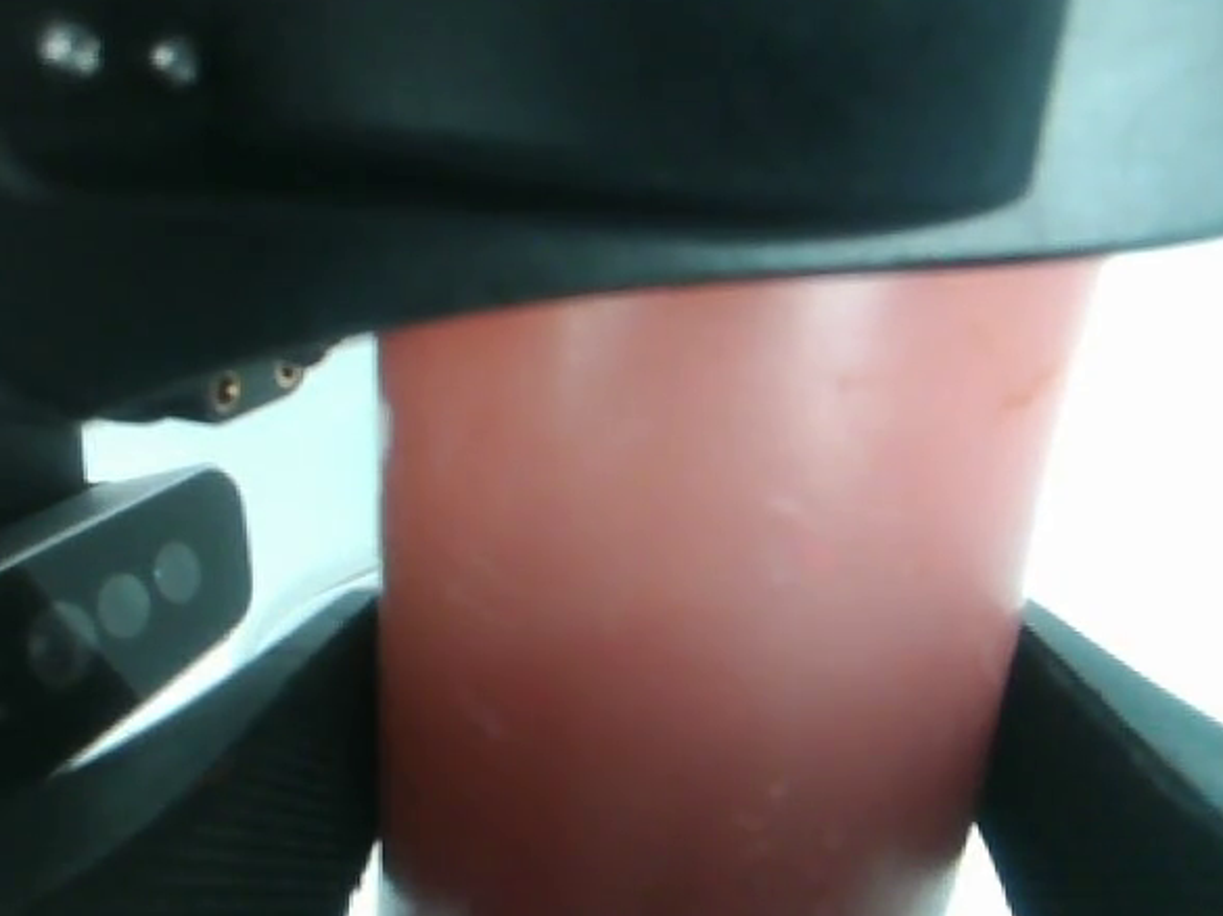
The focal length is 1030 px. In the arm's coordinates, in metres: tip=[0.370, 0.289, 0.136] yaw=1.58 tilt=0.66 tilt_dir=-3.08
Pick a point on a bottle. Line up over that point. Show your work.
Bottle: pixel (709, 555)
Going straight down, the gripper lands at: (681, 736)
Error right in the picture ~ 0.002 m
Error up in the picture ~ 0.010 m
Picture right, in the arm's axes = (cos(yaw), sin(yaw)) = (cos(1.58), sin(1.58)) = (-0.009, 1.000)
Picture up, in the arm's axes = (-sin(yaw), cos(yaw)) = (-1.000, -0.009)
Move = error right * picture right + error up * picture up = 0.002 * (-0.009, 1.000) + 0.010 * (-1.000, -0.009) = (-0.010, 0.002) m
New position = tip + move = (0.370, 0.289) + (-0.010, 0.002) = (0.360, 0.291) m
Length of the move = sqrt((-0.010)**2 + 0.002**2) = 0.010 m
Already lined up (within 0.02 m)? 0.010 < 0.02, so yes
